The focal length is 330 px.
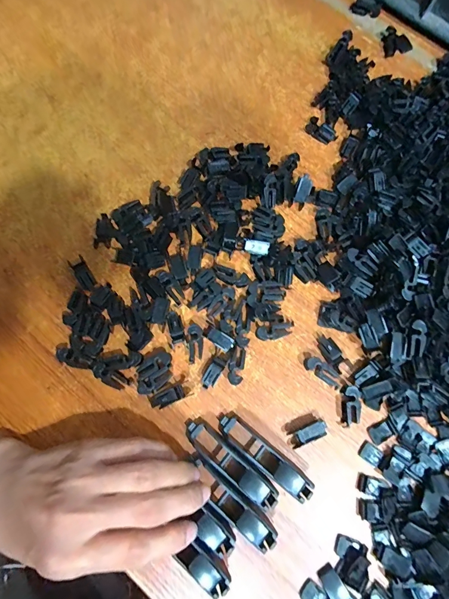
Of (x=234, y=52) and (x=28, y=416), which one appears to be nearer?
(x=28, y=416)

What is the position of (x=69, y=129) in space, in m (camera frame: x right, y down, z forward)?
(-0.141, -0.155, 0.303)

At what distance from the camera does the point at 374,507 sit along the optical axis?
0.752ft

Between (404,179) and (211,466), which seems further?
(404,179)

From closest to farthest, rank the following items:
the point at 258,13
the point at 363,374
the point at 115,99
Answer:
1. the point at 363,374
2. the point at 115,99
3. the point at 258,13

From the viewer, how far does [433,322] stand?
0.245 metres

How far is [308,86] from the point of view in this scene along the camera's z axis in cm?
32.7

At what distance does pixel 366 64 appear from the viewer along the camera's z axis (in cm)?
32.7

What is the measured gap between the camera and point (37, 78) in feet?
1.019

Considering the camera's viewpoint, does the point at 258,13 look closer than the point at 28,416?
No

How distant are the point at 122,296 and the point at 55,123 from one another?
179mm

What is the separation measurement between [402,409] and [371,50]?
34.8cm

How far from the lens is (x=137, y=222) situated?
265 millimetres

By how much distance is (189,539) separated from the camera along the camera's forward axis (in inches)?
7.94

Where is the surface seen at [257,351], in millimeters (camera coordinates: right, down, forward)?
(25, 41, 258)

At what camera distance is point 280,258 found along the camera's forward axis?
26.1cm

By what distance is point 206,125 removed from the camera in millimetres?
309

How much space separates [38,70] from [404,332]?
0.395 metres

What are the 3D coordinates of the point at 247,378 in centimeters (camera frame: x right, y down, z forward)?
(1.7, 6.0, 25.2)

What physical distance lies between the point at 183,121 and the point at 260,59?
0.109 m

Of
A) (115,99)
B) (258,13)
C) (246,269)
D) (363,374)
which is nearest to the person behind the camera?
(363,374)

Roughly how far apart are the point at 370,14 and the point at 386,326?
33.7cm

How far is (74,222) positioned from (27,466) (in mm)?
183
